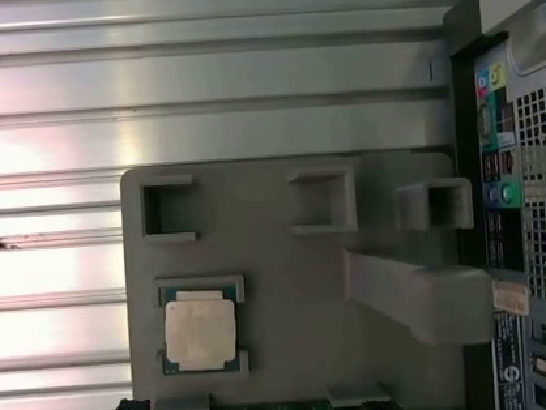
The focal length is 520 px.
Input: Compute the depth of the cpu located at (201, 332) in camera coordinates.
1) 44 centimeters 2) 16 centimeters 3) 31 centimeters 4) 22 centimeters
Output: 3
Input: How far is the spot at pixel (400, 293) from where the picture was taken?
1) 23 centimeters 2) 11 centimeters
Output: 1
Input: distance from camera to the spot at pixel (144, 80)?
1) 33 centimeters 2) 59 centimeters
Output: 1
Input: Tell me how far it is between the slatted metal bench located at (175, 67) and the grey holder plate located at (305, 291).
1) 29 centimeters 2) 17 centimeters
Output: 2
